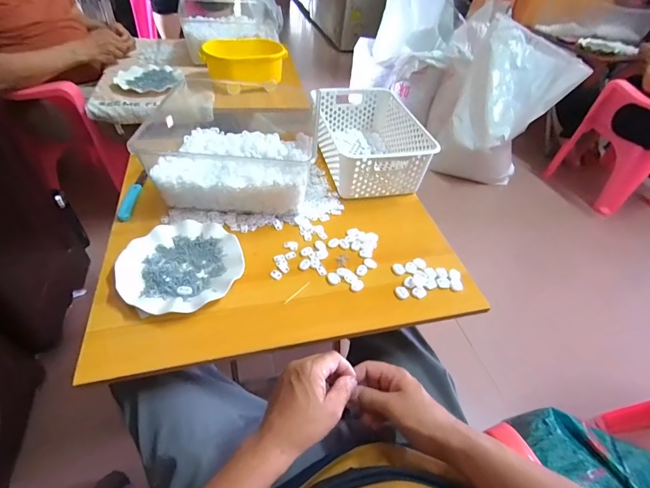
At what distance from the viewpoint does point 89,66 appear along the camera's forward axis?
3.774 ft

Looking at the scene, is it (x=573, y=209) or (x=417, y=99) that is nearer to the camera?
(x=573, y=209)

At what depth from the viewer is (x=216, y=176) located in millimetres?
618

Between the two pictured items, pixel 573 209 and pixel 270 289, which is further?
pixel 573 209

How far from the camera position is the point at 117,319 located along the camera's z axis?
49.7 centimetres

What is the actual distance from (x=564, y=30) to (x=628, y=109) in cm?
58.4

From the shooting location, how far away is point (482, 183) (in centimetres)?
171.8

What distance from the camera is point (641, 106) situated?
1422 millimetres

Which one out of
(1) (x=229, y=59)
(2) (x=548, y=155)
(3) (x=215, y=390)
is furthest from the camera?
(2) (x=548, y=155)

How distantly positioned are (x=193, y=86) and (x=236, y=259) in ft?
2.261

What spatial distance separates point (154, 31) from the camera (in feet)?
6.784

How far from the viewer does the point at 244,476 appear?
1.089ft

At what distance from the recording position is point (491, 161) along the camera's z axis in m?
1.531

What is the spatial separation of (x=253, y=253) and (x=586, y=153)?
1.963 meters

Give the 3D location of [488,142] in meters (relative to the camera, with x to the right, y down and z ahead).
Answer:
(0.688, -0.427, 1.462)

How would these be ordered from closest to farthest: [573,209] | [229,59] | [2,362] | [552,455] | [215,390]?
1. [215,390]
2. [552,455]
3. [2,362]
4. [229,59]
5. [573,209]

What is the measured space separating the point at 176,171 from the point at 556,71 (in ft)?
4.762

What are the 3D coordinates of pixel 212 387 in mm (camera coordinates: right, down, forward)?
(-168, 214, 520)

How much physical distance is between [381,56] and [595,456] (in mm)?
1968

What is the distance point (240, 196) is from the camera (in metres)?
0.622

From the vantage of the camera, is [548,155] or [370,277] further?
[548,155]

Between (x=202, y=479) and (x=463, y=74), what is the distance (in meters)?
1.761

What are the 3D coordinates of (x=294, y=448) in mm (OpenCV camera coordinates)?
(-30, 204, 348)
